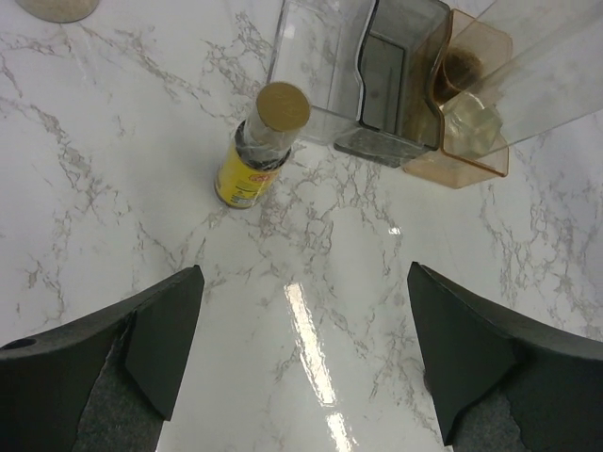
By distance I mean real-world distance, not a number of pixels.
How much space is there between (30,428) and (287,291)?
26.9 cm

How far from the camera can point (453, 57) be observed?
0.378 meters

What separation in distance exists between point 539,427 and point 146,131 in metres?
0.325

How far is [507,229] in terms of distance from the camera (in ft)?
1.394

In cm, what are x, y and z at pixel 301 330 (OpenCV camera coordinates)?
(-0.5, 9.2, 32.6)

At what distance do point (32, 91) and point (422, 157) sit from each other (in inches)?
13.05

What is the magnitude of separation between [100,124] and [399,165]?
0.274 metres

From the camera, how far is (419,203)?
1.281 feet

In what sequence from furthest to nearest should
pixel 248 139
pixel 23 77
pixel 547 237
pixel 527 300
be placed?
pixel 547 237 > pixel 527 300 > pixel 23 77 > pixel 248 139

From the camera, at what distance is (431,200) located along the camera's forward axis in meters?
0.396

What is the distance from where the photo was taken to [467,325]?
0.304ft

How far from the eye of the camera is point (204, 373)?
0.295 meters

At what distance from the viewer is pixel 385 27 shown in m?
0.397

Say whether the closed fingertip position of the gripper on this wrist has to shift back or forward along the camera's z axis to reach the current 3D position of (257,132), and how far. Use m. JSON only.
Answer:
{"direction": "forward", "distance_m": 0.045}

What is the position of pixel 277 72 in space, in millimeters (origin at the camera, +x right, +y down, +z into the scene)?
(-29, -152, 361)

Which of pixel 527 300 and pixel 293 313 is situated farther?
pixel 527 300

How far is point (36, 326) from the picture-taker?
263 millimetres

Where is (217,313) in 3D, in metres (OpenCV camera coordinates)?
(-0.074, 0.071, 0.305)

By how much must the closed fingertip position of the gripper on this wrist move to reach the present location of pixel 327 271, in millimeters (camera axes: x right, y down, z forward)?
(21, 22, 194)

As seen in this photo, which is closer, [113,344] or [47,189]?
[113,344]

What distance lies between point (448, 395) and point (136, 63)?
34.2 cm

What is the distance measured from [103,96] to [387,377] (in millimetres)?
353

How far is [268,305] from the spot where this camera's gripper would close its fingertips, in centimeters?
18.1

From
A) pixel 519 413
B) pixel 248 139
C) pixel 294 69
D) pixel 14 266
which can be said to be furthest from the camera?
pixel 294 69

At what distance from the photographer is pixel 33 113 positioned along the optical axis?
0.285 metres

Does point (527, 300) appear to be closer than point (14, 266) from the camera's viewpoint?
No

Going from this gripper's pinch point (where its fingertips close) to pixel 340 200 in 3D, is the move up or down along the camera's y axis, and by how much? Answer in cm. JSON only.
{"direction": "up", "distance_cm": 4.5}
